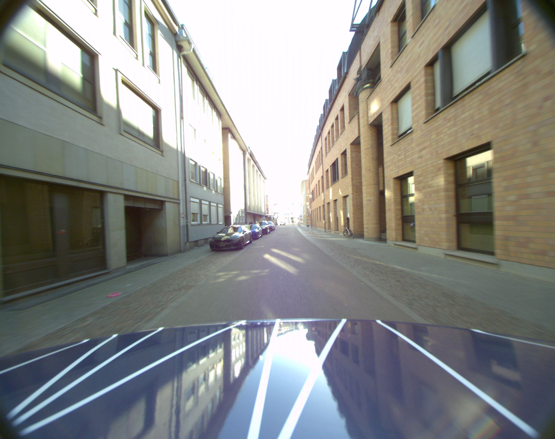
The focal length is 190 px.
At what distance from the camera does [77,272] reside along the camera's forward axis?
18.0 feet

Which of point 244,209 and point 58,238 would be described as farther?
point 244,209

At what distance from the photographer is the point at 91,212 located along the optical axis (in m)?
6.29

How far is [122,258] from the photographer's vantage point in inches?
269

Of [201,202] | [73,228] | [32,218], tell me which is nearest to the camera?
[32,218]

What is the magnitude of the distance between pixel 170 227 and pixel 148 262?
193 cm

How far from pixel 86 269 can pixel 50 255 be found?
850 mm

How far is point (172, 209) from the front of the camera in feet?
32.5

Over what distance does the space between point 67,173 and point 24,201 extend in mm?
1083

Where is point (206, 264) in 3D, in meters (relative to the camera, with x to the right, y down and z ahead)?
(-3.04, 1.80, 8.23)

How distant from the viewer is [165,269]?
24.4 feet

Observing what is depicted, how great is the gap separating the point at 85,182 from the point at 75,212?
97 cm

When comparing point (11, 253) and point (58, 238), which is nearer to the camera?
point (11, 253)

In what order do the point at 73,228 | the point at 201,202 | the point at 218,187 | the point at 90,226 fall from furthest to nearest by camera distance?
the point at 218,187, the point at 201,202, the point at 90,226, the point at 73,228

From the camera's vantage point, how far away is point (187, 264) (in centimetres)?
854

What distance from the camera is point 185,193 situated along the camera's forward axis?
10912 millimetres

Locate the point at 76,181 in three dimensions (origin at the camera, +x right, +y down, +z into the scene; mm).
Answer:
(-5624, -1104, 5429)

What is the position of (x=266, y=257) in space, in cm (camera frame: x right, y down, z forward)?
(-53, 164, 884)

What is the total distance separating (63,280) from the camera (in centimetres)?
515

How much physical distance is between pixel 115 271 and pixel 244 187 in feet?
70.6

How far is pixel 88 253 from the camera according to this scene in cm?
617

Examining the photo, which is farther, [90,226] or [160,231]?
[160,231]

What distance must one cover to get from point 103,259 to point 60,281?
47.9 inches
